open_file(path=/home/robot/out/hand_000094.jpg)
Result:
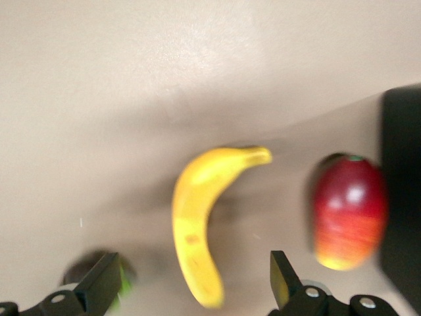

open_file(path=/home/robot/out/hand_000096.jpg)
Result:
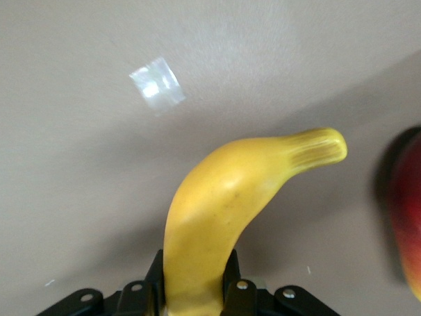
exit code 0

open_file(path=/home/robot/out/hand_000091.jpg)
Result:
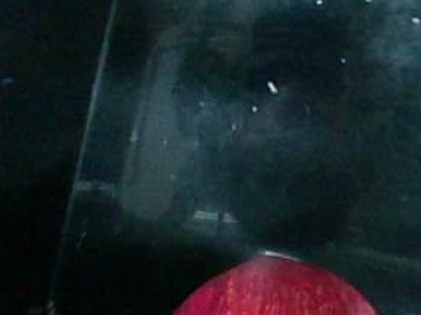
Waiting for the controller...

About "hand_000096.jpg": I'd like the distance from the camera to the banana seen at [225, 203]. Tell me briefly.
Depth: 0.121 m.
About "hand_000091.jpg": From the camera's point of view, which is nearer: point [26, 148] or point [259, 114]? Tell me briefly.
The nearer one is point [26, 148].
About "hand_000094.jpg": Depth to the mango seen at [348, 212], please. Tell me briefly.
The depth is 0.224 m.
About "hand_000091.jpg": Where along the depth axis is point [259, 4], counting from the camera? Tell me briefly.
0.179 m.
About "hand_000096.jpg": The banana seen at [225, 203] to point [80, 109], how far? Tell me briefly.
The distance is about 0.113 m.
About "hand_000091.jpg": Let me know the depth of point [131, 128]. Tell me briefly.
It's roughly 0.202 m from the lens.
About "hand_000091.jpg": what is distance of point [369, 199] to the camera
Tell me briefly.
0.198 m from the camera.
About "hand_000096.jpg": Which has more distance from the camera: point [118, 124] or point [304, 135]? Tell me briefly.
Point [118, 124] is farther.
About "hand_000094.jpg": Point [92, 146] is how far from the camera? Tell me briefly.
About 0.247 m from the camera.
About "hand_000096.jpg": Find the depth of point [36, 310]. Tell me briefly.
It's roughly 0.198 m from the lens.
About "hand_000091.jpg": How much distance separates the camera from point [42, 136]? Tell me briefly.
The depth is 0.174 m.
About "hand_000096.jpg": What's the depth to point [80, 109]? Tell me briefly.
Somewhere near 0.170 m.
